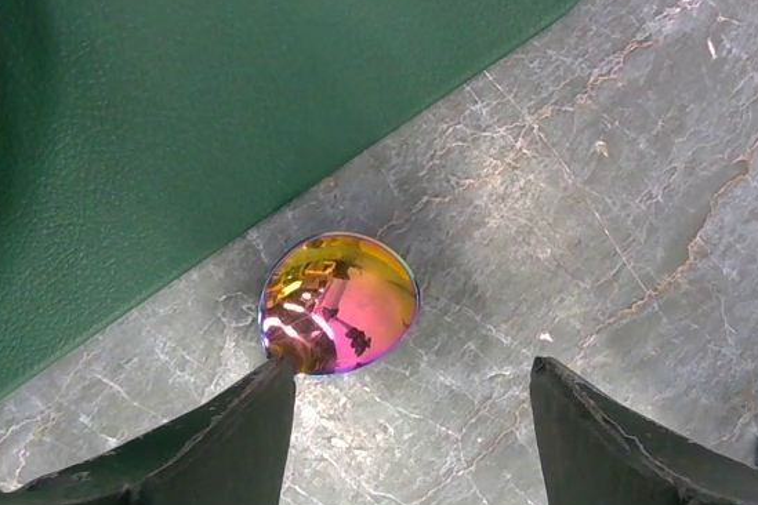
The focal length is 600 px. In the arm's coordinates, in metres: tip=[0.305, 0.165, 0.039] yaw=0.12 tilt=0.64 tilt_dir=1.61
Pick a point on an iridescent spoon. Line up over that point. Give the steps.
Iridescent spoon: pixel (341, 295)
Where the gripper would land: (406, 332)
Offset right in the picture ≈ -0.018 m
Offset up in the picture ≈ 0.018 m
Picture right, in the arm's axes = (cos(yaw), sin(yaw)) = (cos(0.12), sin(0.12)) = (0.993, 0.120)
Picture up, in the arm's axes = (-sin(yaw), cos(yaw)) = (-0.120, 0.993)
Move = offset right * picture right + offset up * picture up = -0.018 * (0.993, 0.120) + 0.018 * (-0.120, 0.993) = (-0.020, 0.016) m
Goal = tip + move = (0.305, 0.165) + (-0.020, 0.016) = (0.285, 0.181) m
Length of the move = sqrt((-0.020)^2 + 0.016^2) = 0.026 m
Lined up already (within 0.02 m)? 0.026 >= 0.02, so no
